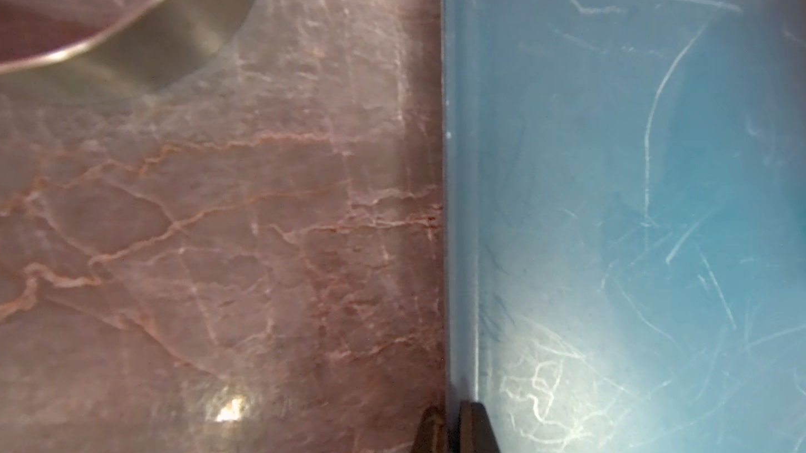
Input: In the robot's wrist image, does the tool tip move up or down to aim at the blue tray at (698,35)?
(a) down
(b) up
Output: b
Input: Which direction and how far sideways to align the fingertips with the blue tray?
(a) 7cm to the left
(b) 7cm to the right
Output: b
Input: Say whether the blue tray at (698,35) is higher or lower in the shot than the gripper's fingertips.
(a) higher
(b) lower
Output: a
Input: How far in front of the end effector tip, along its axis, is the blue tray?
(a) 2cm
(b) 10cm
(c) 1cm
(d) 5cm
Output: d
